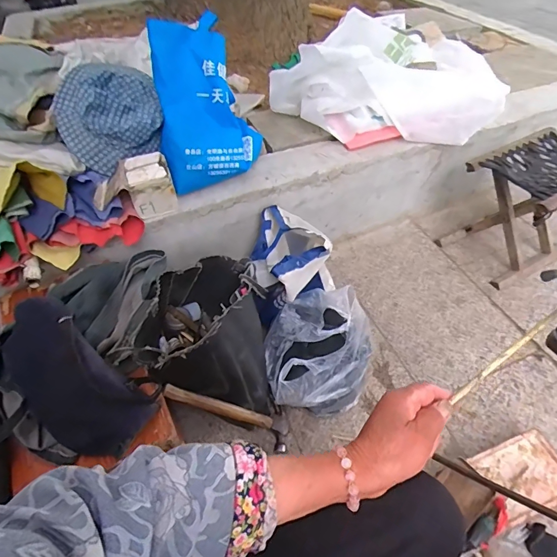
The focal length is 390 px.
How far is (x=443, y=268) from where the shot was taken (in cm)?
112.8

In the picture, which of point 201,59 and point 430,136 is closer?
point 201,59

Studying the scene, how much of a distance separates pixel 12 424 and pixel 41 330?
16.5 cm

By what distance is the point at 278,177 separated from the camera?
1.012 metres

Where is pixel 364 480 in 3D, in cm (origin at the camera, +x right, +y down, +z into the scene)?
(7.0, 16.4, 32.0)

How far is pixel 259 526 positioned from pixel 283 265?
61.4 cm

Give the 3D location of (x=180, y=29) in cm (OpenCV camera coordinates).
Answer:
(-19.9, -50.4, 79.8)

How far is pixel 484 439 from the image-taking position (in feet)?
2.672

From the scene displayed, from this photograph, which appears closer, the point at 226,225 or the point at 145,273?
the point at 145,273

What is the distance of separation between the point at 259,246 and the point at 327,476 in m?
0.777

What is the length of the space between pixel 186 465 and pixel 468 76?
1.165 m

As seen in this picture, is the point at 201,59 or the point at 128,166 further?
the point at 128,166

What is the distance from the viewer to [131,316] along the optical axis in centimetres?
75.8

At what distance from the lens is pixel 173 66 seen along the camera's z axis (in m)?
0.791

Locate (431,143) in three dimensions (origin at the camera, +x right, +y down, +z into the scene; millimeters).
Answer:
(417, -370, 1075)

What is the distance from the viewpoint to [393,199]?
3.876 ft

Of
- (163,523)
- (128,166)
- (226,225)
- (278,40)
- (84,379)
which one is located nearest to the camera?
(163,523)

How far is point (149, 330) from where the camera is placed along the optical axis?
788 millimetres

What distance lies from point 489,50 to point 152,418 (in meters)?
1.763

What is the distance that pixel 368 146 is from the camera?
1079 mm

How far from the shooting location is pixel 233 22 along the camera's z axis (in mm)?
1475

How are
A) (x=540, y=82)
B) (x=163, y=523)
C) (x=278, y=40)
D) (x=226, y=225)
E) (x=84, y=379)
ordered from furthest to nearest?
(x=278, y=40), (x=540, y=82), (x=226, y=225), (x=84, y=379), (x=163, y=523)

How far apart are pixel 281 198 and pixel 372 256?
0.343 meters
